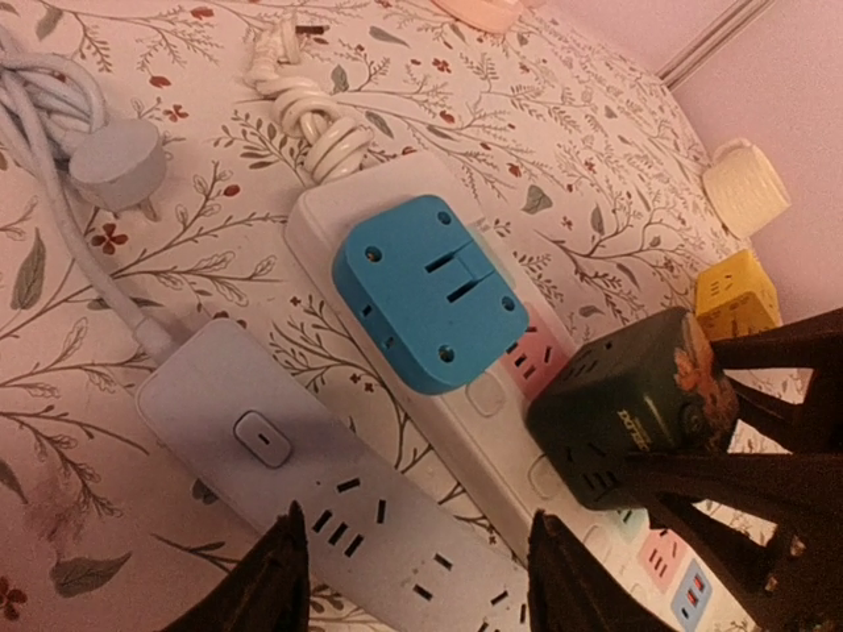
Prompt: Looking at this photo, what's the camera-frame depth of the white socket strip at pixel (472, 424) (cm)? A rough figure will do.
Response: 16cm

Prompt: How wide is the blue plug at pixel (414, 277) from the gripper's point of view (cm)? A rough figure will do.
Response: 6cm

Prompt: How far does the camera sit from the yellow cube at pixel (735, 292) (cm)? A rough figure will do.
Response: 29cm

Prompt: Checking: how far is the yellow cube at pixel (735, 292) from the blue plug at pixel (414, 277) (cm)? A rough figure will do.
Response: 29cm

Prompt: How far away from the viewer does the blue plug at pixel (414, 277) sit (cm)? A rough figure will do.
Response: 15cm

